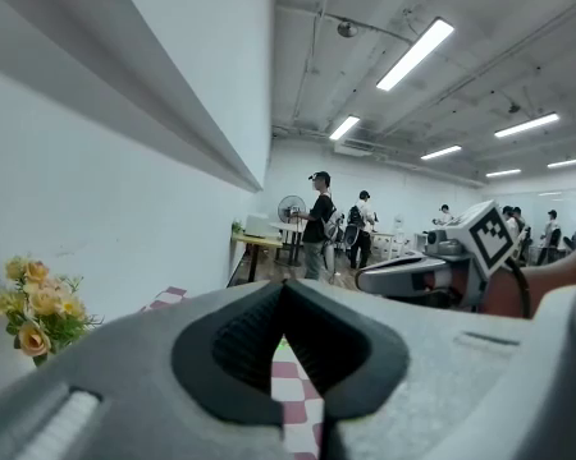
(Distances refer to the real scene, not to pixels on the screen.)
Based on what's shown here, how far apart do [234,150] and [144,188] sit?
0.630m

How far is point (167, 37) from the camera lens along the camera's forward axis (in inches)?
8.59

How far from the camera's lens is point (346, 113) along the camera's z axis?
354.0cm

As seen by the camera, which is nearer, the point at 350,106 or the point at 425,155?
the point at 350,106

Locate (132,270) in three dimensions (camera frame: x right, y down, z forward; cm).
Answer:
(-50.6, 15.4, 54.4)

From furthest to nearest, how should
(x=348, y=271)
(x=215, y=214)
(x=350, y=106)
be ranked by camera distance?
(x=348, y=271) > (x=350, y=106) > (x=215, y=214)

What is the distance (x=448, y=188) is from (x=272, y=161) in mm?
5615

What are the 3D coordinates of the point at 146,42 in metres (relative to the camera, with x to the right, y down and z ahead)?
(-0.273, -0.337, 0.204)

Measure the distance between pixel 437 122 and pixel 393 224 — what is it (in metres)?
2.958

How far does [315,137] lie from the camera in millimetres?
4569

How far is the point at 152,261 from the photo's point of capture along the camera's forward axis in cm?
67.0

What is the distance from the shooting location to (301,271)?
3.730 metres

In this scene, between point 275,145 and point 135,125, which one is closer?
point 135,125

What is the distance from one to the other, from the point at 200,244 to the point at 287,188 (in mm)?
3867

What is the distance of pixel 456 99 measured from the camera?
2.415 m

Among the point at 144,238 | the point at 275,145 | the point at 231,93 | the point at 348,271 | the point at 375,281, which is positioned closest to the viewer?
the point at 375,281

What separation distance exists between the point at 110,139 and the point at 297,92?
11.031 ft

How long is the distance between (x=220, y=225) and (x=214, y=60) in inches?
54.08

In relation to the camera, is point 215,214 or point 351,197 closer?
point 215,214

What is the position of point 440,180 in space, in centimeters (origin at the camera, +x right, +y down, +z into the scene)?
(482.5, -134.2, 503.3)

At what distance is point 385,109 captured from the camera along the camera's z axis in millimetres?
3176

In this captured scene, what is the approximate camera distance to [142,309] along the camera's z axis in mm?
606

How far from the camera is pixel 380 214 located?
5143mm
